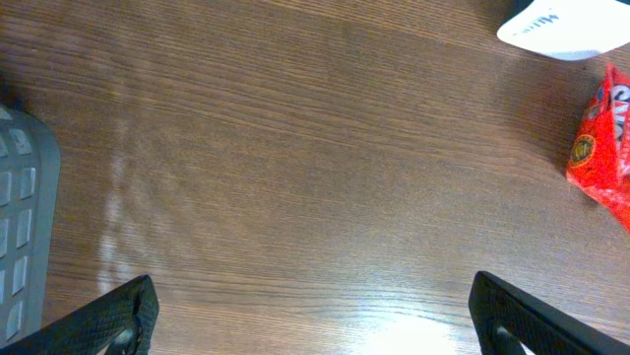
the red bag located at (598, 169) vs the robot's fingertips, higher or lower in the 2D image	higher
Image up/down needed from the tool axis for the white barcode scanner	up
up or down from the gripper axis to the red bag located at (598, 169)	down
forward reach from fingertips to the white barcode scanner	20.3 centimetres
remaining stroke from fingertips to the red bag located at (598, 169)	18.9 centimetres
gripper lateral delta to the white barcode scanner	19.8 centimetres to the right
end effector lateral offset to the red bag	25.3 centimetres to the right
